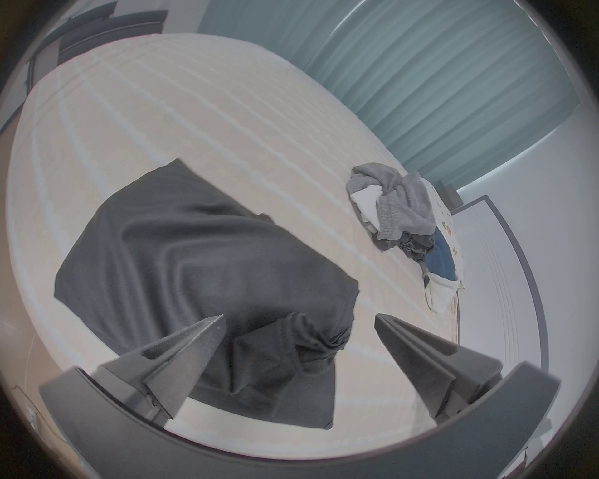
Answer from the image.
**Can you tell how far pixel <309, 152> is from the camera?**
About 327 mm.

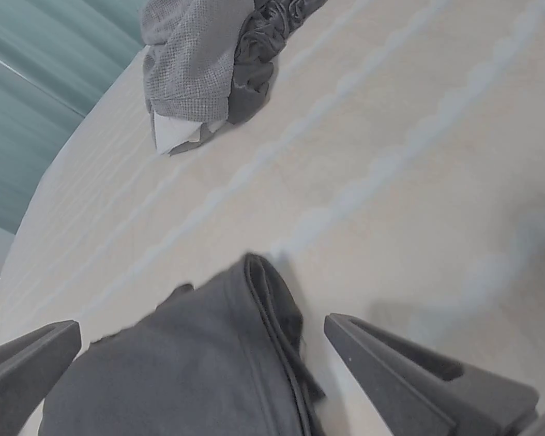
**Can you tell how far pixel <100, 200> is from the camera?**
About 382 mm.

